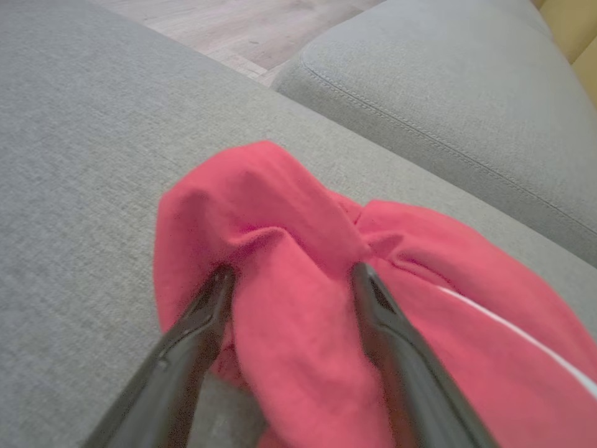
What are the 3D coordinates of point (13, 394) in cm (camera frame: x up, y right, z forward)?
(-4.8, -8.1, 7.8)

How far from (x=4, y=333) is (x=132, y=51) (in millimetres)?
218

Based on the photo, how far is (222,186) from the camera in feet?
0.272

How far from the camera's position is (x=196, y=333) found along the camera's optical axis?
73 millimetres

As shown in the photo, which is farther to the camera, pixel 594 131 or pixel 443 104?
pixel 594 131

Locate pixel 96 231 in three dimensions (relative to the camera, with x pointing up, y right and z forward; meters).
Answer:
(-0.003, -0.079, 0.117)

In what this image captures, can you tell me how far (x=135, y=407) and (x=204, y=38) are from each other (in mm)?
1315

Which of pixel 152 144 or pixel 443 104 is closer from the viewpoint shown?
pixel 152 144

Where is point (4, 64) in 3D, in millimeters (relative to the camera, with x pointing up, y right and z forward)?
(94, -172, 173)

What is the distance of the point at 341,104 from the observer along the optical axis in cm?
39.1

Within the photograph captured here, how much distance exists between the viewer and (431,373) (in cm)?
6.4

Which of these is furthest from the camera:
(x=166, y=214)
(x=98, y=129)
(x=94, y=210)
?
(x=98, y=129)

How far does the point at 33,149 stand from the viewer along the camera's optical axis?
135mm

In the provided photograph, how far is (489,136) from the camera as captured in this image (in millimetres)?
381

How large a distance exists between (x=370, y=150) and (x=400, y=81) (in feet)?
0.721

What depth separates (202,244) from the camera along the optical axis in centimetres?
8.6

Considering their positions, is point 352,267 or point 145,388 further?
point 352,267

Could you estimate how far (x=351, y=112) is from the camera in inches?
15.34

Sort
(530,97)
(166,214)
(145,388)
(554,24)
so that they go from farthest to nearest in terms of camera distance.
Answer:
1. (554,24)
2. (530,97)
3. (166,214)
4. (145,388)

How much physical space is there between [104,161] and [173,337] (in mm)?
110

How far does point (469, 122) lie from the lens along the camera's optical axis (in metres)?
0.387

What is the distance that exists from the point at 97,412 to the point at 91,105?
0.521 ft

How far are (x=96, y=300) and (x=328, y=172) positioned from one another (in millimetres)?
139
